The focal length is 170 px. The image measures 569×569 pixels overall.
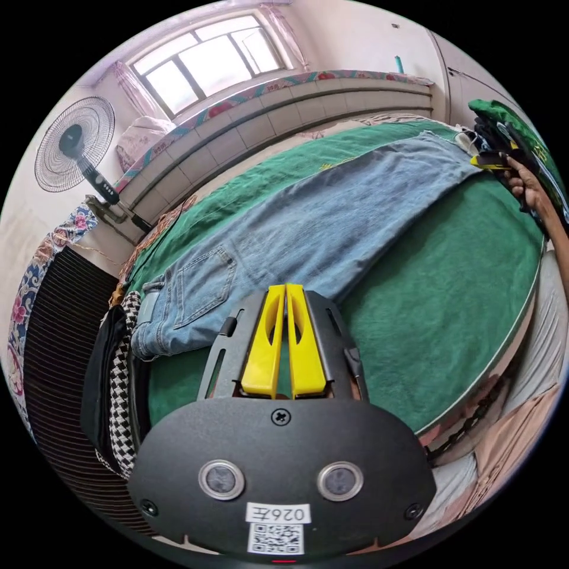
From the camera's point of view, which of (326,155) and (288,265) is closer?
(288,265)

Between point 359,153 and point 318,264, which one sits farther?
point 359,153

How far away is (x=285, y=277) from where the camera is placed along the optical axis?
415 millimetres

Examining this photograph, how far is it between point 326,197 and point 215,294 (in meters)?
0.48

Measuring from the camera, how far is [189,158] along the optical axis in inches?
51.04

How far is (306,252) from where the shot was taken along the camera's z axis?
0.43 meters

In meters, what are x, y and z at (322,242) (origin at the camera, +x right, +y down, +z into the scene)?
(0.095, -0.126, 0.433)

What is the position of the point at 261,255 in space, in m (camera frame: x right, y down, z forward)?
(-0.075, -0.096, 0.470)

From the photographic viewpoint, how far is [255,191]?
2.389ft

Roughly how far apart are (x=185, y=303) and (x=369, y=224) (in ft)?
2.00

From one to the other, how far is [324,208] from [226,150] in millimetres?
1790

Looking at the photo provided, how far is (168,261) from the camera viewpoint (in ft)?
2.52

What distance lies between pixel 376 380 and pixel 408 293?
20.4 centimetres

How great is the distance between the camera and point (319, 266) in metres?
0.40

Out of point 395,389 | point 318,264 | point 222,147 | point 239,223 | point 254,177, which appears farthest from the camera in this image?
point 222,147

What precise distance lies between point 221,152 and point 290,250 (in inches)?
73.94

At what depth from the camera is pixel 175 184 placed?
1.45 m

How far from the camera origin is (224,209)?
0.75m

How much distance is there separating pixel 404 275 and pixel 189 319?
0.60 meters

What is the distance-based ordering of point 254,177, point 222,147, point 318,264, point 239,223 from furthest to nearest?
point 222,147, point 254,177, point 239,223, point 318,264

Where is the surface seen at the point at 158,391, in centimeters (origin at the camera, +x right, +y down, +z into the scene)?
(-46.6, 37.1, 42.4)

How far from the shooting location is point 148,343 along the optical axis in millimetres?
403
